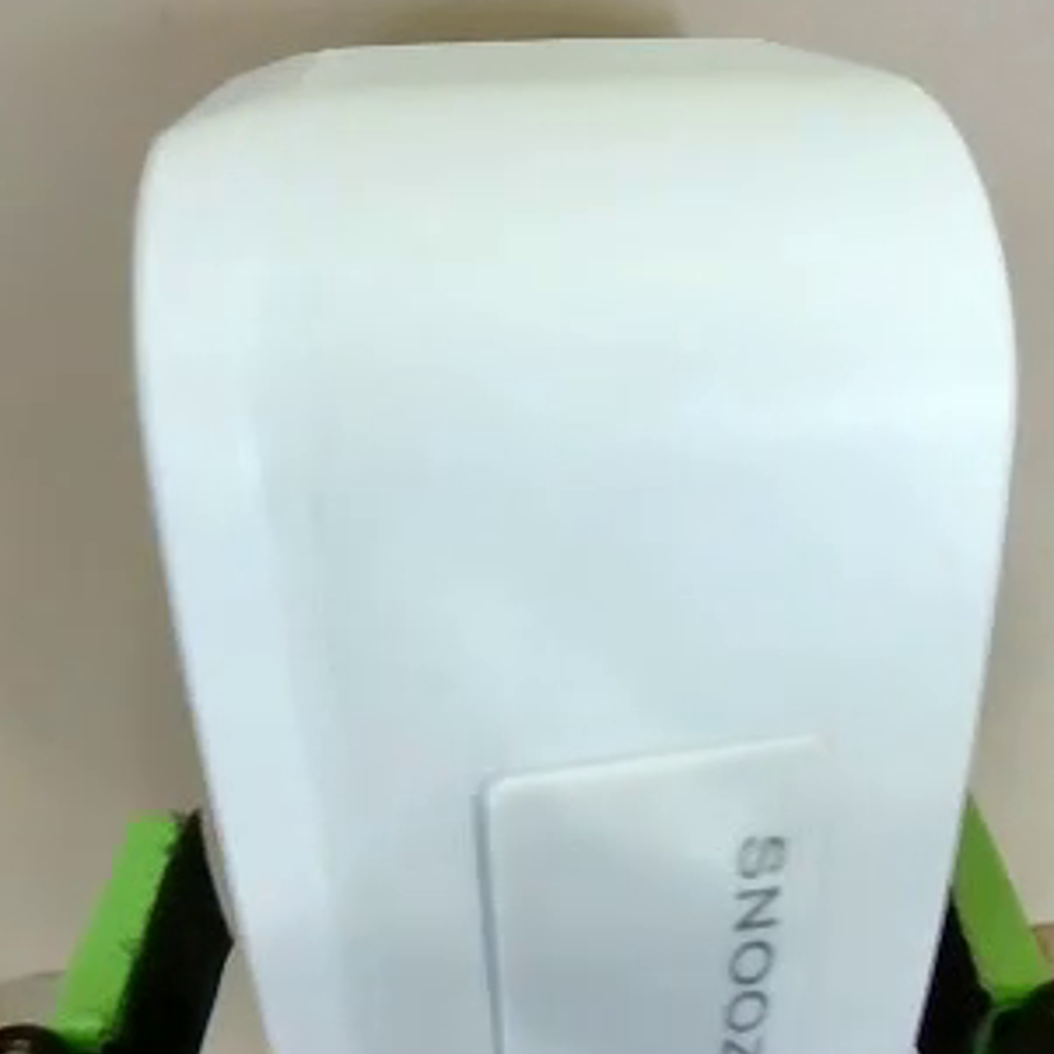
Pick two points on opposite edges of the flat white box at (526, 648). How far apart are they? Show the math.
Physical span ≈ 5.0 cm
Edges: (182, 651), (988, 645)
Span in pixels = √((988 − 182)² + (651 − 645)²) = 806 px
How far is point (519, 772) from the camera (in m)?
0.08
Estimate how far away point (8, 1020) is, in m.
0.10
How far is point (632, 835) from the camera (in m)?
0.08
